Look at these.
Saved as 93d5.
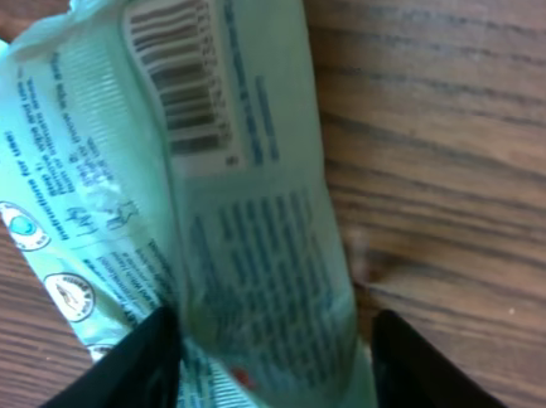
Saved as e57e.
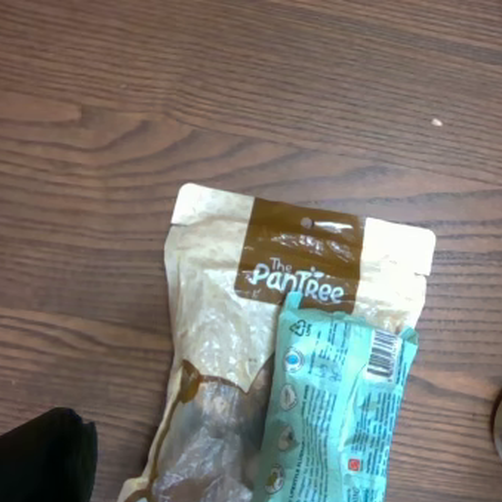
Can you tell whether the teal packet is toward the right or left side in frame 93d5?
left

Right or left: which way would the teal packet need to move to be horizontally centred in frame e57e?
left

